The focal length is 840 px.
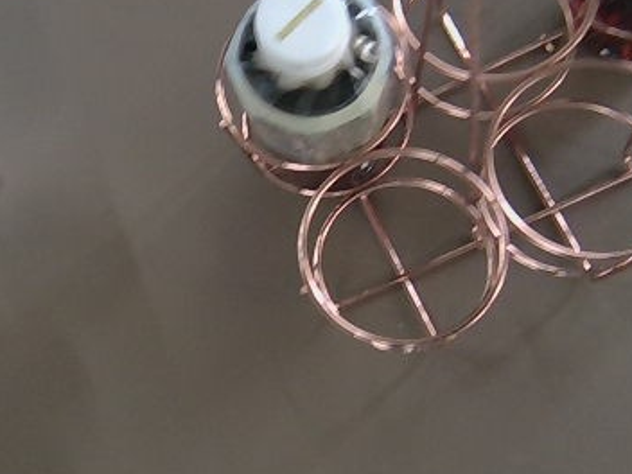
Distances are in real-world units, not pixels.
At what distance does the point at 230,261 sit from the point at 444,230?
0.12 meters

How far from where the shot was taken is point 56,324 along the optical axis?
49.0 cm

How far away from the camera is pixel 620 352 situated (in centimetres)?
45.3

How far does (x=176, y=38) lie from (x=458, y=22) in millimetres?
167

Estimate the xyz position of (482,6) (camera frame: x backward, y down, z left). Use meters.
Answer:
(-0.494, -0.131, -0.094)

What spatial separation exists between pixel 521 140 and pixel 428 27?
0.270 feet

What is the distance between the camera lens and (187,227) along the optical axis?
491 millimetres

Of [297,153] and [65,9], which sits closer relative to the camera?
[297,153]

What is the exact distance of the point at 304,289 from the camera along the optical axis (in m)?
0.48

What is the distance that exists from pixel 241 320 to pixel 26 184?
162mm

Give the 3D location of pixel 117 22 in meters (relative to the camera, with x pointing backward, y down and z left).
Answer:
(-0.518, -0.134, 0.124)

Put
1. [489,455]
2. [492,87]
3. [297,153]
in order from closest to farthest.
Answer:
[297,153] < [489,455] < [492,87]

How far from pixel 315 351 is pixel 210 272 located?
0.08m

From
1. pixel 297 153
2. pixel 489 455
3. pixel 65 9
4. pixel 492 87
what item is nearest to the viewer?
pixel 297 153

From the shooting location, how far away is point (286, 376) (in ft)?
1.54

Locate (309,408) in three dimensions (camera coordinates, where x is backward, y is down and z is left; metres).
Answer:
(-0.466, 0.096, 0.004)

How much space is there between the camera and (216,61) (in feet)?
1.66

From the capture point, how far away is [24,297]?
49.5cm

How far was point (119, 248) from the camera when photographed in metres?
0.49

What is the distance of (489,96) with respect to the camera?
483mm

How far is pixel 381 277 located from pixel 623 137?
14.9 cm

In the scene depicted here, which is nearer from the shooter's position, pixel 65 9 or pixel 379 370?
pixel 379 370
